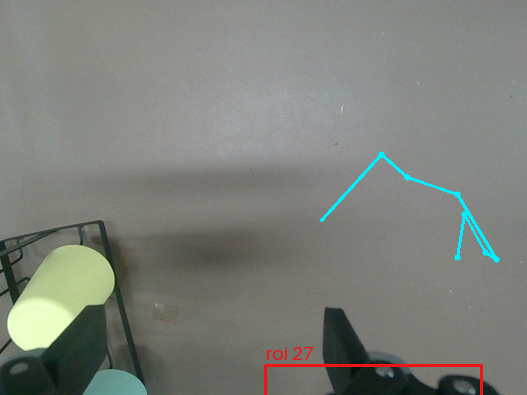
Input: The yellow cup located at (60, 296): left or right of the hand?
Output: left
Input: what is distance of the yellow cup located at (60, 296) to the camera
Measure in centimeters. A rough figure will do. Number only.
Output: 31
